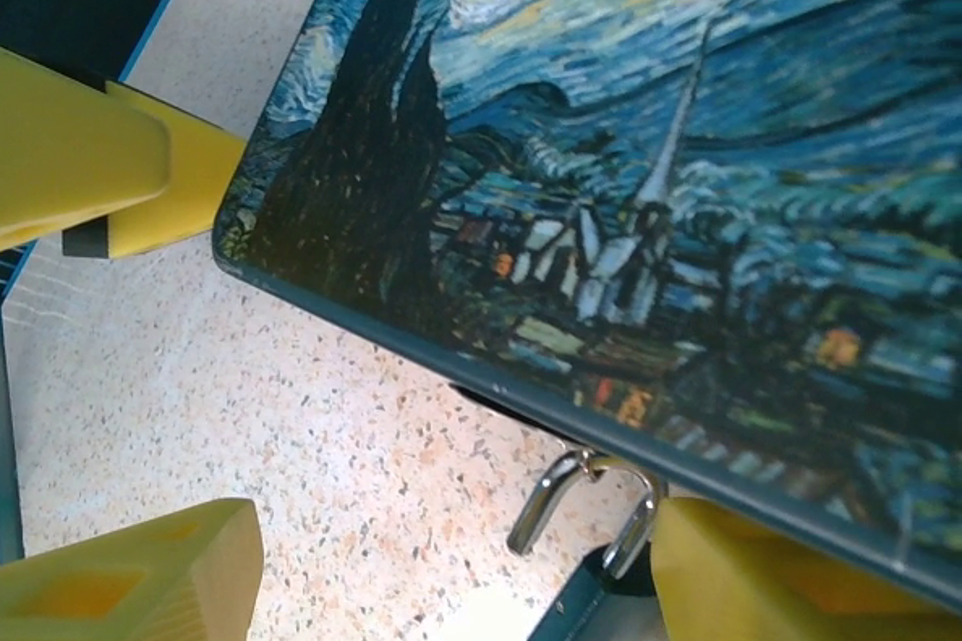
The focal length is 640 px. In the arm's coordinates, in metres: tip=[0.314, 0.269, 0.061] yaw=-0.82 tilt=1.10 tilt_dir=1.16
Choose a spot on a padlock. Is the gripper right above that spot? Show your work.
Padlock: at (588, 612)
Going straight down, the gripper lands at: (619, 558)
Error right in the picture ≈ 0.002 m
Error up in the picture ≈ -0.010 m
Picture right, in the arm's axes = (cos(yaw), sin(yaw)) = (cos(-0.82), sin(-0.82)) = (0.682, -0.731)
Picture up, in the arm's axes = (-sin(yaw), cos(yaw)) = (0.731, 0.682)
Move = error right × picture right + error up × picture up = 0.002 × (0.682, -0.731) + (-0.010) × (0.731, 0.682) = (-0.006, -0.008) m
New position = tip + move = (0.314, 0.269) + (-0.006, -0.008) = (0.308, 0.261) m
Distance to move = √((-0.006)² + (-0.008)²) = 0.010 m
Lined up (within 0.02 m)? 0.010 < 0.02, so yes
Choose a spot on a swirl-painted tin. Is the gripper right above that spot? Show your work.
Swirl-painted tin: at (655, 143)
Going straight down, the gripper lands at: (619, 558)
Error right in the picture ≈ 0.046 m
Error up in the picture ≈ 0.033 m
Picture right, in the arm's axes = (cos(yaw), sin(yaw)) = (cos(-0.82), sin(-0.82)) = (0.682, -0.731)
Picture up, in the arm's axes = (-sin(yaw), cos(yaw)) = (0.731, 0.682)
Move = error right × picture right + error up × picture up = 0.046 × (0.682, -0.731) + 0.033 × (0.731, 0.682) = (0.055, -0.011) m
New position = tip + move = (0.314, 0.269) + (0.055, -0.011) = (0.369, 0.258) m
Distance to move = √(0.055² + (-0.011)²) = 0.056 m
Lined up (within 0.02 m)? 0.056 ≥ 0.02, so no
